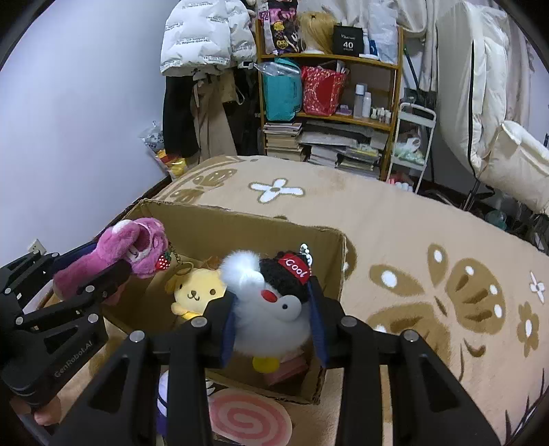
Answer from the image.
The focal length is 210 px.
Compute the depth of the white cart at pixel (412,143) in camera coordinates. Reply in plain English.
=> Looks like 82.3 centimeters.
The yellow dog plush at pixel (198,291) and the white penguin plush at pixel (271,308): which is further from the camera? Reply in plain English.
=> It's the yellow dog plush.
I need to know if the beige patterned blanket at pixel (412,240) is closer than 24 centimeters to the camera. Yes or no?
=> No
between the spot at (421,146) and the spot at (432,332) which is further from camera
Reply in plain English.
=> the spot at (421,146)
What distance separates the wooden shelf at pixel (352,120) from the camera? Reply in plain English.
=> 89.3 centimeters, roughly.
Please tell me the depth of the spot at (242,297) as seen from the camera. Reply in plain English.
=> Around 10.2 centimeters.
